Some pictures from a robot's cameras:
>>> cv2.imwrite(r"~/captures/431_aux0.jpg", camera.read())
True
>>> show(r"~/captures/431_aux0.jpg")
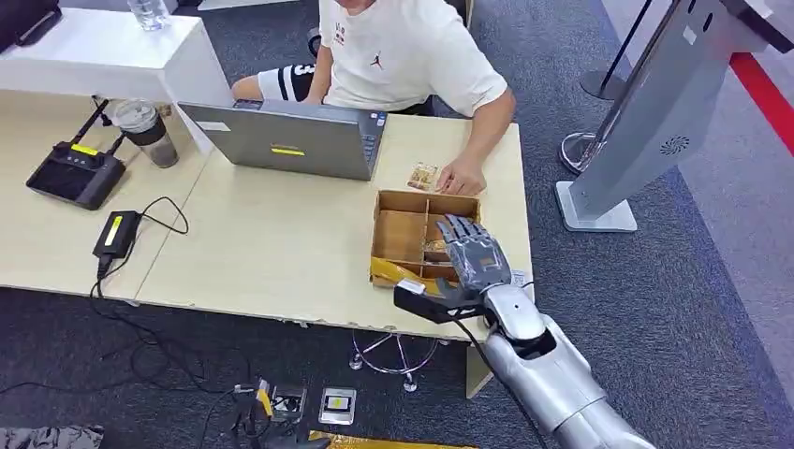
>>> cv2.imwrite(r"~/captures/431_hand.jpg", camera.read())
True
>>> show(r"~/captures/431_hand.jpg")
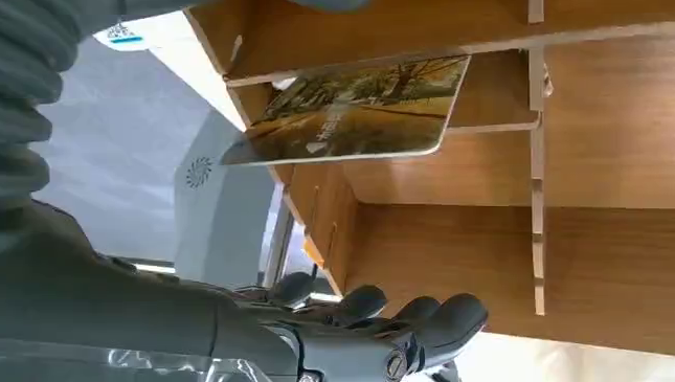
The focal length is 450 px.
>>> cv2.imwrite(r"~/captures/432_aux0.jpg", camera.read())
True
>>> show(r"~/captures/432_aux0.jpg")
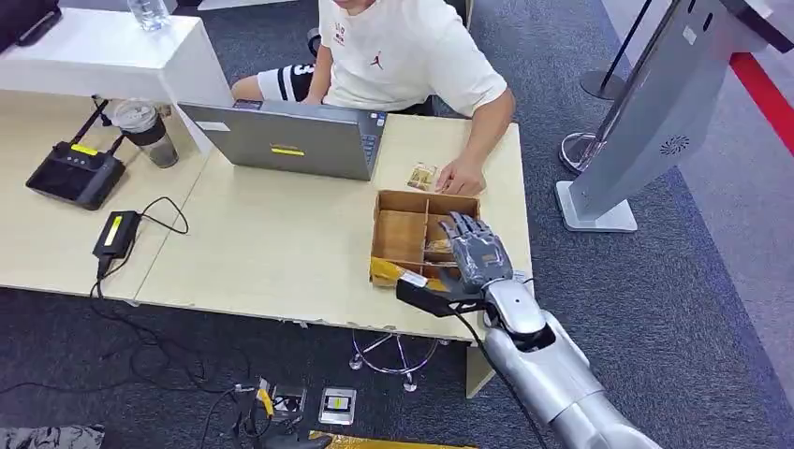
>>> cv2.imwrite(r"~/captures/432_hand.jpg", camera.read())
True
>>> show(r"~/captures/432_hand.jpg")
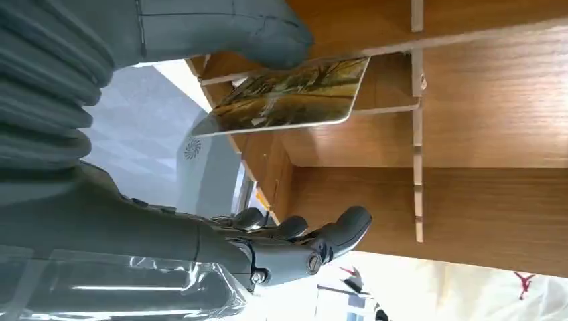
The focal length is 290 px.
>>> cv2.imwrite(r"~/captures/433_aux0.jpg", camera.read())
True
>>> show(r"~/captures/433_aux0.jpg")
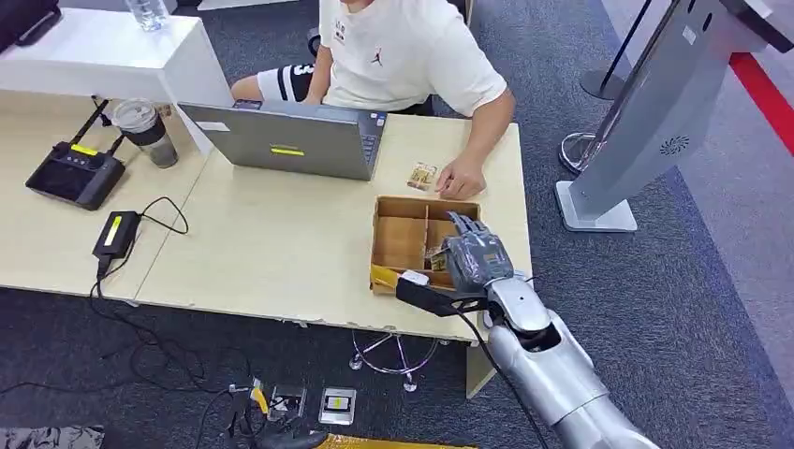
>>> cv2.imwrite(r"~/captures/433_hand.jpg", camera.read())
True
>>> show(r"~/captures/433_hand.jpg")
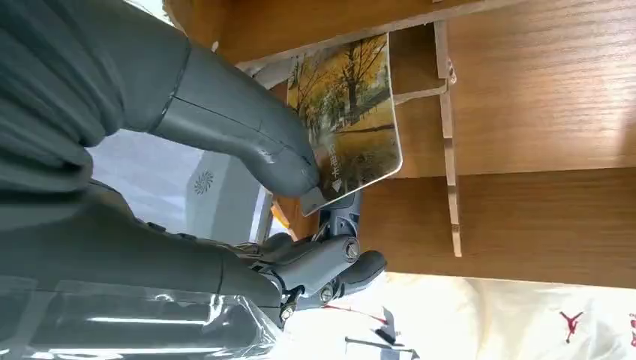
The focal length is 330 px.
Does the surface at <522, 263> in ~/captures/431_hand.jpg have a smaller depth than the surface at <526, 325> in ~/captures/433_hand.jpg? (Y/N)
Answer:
Y
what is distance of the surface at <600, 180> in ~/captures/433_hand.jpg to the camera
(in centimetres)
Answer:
19.1 cm
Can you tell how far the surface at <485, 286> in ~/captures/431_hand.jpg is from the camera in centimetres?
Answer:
21.2 cm
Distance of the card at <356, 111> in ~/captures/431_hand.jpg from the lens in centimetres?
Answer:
11.3 cm
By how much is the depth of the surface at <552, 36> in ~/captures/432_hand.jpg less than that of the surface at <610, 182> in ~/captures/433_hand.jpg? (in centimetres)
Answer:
6.5 cm
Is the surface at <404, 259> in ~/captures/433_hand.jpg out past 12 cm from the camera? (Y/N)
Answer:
Y
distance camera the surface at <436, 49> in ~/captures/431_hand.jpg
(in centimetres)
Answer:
12.1 cm
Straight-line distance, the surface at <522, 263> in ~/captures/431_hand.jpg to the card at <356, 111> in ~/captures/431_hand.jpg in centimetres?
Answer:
13.8 cm
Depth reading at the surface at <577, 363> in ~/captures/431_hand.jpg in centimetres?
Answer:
55.3 cm
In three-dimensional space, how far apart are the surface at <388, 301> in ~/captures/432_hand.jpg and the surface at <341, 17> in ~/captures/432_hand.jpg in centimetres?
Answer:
61.2 cm
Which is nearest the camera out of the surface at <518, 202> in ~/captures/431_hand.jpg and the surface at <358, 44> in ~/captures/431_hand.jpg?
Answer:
the surface at <358, 44> in ~/captures/431_hand.jpg
